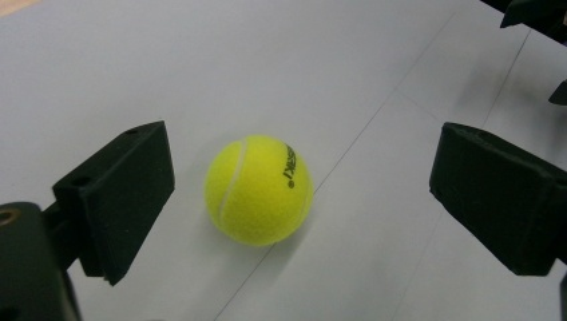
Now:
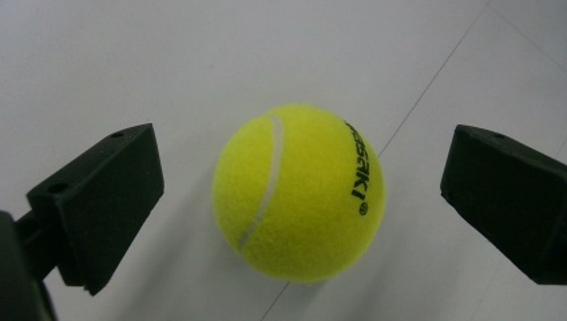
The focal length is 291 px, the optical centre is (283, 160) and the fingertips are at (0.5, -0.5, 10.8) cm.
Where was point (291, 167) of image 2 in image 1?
[249, 159]
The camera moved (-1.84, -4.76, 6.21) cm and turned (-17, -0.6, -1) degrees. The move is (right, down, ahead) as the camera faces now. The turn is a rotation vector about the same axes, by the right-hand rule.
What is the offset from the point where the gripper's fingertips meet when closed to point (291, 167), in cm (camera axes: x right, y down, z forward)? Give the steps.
Match in image 1: (249, 159)
Lens distortion: small
Corrected for the turn = (249, 159) rotated by (17, 0.6, 1) degrees = (251, 69)
Parallax in y = 69 − 167 = -98 px
Pixels from centre = 69 − 160 = -91 px
Depth = (focal length × move down − pixels from centre × move ahead) / parallax = (291 × (-4.76) − (-91) × 6.21) / (-98) = (-1385.16 − (-565.11)) / (-98) = -820.05 / (-98) = 8.4 cm
Right of the camera = (x − centre x) × depth / focal length = (291 − 283) × 8.4 / 291 = 0.2 cm
Down from the camera = (y − centre y) × depth / focal length = (167 − 160) × 8.4 / 291 = 0.2 cm
Offset = (right, down, depth) − fingertips = (0.2, 0.2, 8.4) − (0.5, -0.5, 10.8) = (-0.3, 0.7, -2.4) cm
Is that point where the fingertips would close? yes
